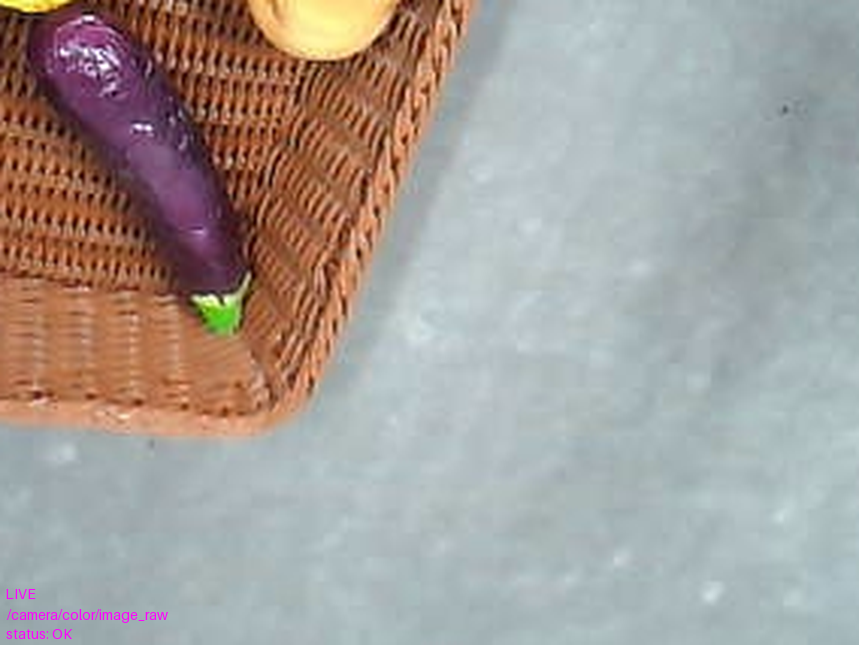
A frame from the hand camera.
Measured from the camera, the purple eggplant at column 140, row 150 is 0.491 meters away.
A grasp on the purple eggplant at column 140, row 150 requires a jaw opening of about 0.032 meters.
